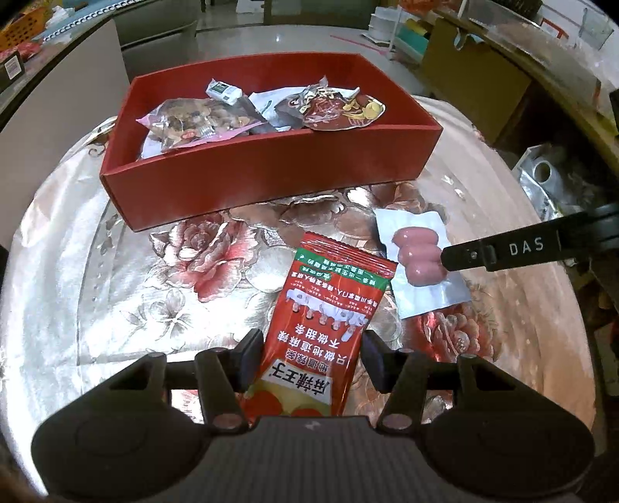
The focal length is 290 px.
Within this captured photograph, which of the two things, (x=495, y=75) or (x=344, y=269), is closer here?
(x=344, y=269)

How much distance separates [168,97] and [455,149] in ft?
1.216

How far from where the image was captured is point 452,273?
22.7cm

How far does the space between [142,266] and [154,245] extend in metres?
0.020

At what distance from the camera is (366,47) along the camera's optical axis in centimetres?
117.4

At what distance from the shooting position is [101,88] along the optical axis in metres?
0.378

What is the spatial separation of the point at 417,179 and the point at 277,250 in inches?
6.79

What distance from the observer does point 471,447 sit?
0.045 m

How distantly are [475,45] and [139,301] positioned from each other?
891mm

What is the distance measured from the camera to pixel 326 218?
24.1cm

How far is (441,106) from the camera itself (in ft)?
1.291

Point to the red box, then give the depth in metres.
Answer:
(266,170), 0.210 metres

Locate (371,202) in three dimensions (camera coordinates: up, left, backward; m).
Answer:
(0.060, -0.054, -0.256)

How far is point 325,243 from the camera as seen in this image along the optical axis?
0.573ft

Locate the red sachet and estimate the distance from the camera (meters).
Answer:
(329, 321), 0.155 meters

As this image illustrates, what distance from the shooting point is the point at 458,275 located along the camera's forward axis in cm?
22.7

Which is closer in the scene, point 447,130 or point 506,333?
point 506,333

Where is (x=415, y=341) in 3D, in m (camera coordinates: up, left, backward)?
(-0.055, -0.077, -0.202)

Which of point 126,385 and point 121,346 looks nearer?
point 126,385
